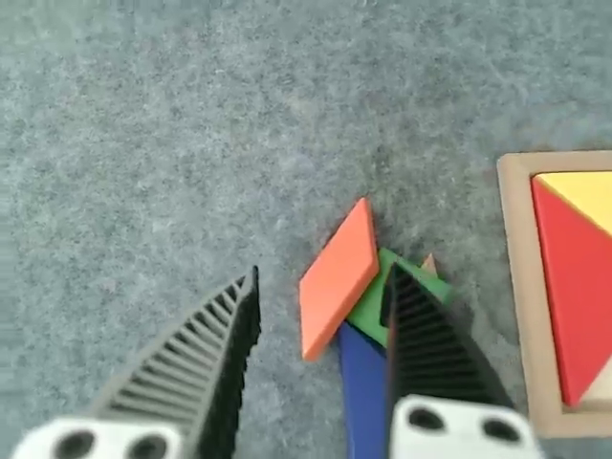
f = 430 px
| distance from camera to the orange parallelogram at (337, 277) | 182 millimeters |
| the point at (444, 286)/the point at (292, 45) farther from lens | the point at (292, 45) |
| the small tan triangle at (429, 265) range from camera | 191 millimeters |
| viewer distance to the blue triangle at (362, 387) | 176 millimeters |
| the point at (269, 204) depth (from camera) | 202 millimeters |
